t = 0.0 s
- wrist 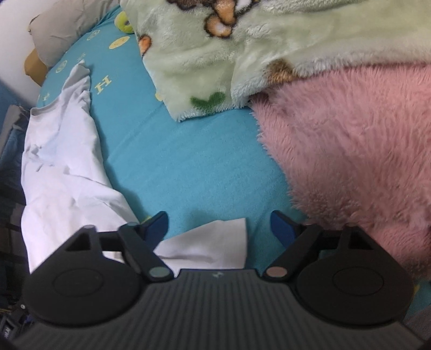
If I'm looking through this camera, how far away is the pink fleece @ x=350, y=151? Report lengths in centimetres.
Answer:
10.3 cm
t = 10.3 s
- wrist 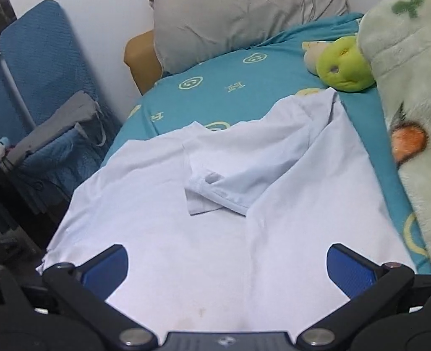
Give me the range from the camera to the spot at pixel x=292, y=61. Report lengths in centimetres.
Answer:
74.0 cm
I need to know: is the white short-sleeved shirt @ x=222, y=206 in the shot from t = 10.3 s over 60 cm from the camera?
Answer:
No
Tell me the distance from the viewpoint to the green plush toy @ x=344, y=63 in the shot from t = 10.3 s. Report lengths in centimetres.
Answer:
50.3 cm
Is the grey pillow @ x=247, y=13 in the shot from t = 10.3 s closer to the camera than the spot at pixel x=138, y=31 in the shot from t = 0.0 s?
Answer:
No
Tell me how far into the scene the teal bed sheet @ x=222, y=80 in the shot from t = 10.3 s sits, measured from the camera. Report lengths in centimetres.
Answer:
77.8 cm
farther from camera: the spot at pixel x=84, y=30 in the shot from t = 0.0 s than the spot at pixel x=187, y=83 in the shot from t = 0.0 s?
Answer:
Yes
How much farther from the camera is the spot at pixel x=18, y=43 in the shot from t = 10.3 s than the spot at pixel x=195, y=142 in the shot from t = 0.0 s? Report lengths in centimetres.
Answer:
83.7 cm
